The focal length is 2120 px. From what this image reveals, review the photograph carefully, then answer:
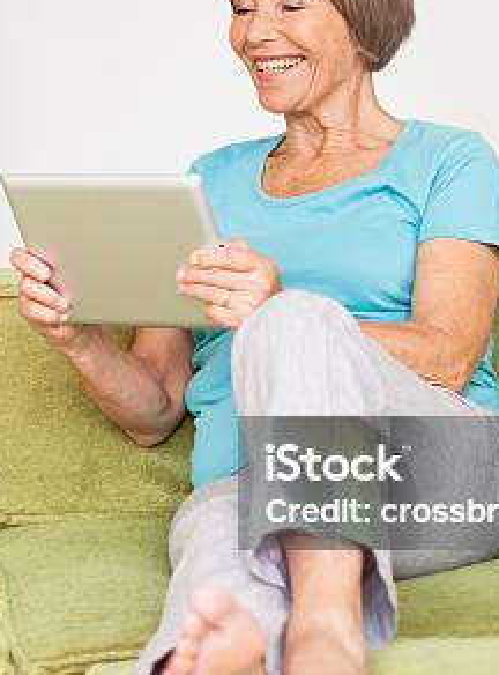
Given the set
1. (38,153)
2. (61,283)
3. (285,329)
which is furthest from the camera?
(38,153)

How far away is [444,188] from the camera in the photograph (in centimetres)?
226

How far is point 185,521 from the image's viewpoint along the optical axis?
205 centimetres

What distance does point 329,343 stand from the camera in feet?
6.07

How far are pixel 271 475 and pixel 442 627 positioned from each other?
275 mm

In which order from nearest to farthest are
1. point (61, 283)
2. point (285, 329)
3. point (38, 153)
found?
1. point (285, 329)
2. point (61, 283)
3. point (38, 153)

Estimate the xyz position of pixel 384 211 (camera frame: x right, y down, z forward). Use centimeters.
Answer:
(15, -14, 229)

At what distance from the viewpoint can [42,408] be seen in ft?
8.00

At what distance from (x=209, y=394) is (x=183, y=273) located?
29 centimetres

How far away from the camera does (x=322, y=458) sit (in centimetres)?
181

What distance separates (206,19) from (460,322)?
2.79m

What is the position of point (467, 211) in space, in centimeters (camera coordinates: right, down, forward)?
(23, -13, 223)

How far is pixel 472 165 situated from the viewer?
2267 mm

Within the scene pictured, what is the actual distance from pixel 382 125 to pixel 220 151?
0.21 meters

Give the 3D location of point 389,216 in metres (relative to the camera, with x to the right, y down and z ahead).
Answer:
(0.15, -0.13, 2.29)

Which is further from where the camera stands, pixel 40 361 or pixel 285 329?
pixel 40 361

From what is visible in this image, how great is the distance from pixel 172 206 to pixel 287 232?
0.34 meters

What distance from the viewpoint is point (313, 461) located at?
181cm

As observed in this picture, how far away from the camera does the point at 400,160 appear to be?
2.32 m

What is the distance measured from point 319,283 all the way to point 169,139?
2644 millimetres

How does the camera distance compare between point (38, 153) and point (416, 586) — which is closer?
point (416, 586)

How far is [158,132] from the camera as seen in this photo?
4873 mm

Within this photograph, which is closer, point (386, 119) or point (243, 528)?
point (243, 528)
